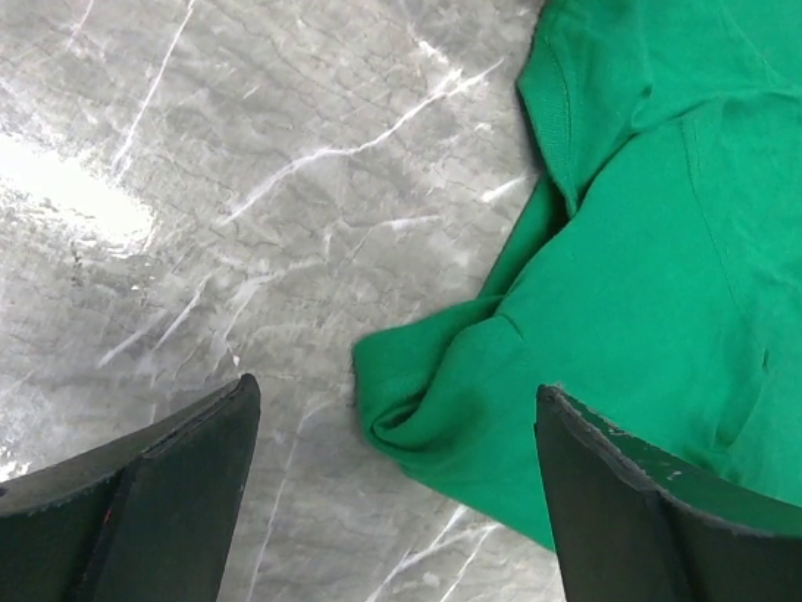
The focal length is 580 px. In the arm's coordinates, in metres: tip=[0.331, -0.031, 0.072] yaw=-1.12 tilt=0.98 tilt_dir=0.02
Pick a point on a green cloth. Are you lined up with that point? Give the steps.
Green cloth: pixel (689, 278)
Where the gripper would land, going straight down: (310, 372)
Error right in the picture: about 0.203 m
Error up in the picture: about 0.041 m
Picture right, in the arm's axes = (cos(yaw), sin(yaw)) = (cos(-1.12), sin(-1.12)) = (0.436, -0.900)
Picture up, in the arm's axes = (-sin(yaw), cos(yaw)) = (0.900, 0.436)
Move = error right * picture right + error up * picture up = 0.203 * (0.436, -0.900) + 0.041 * (0.900, 0.436) = (0.125, -0.165) m
New position = tip + move = (0.331, -0.031) + (0.125, -0.165) = (0.456, -0.196) m
Length of the move = sqrt(0.125^2 + (-0.165)^2) = 0.207 m
Lined up (within 0.02 m)? 0.207 >= 0.02, so no
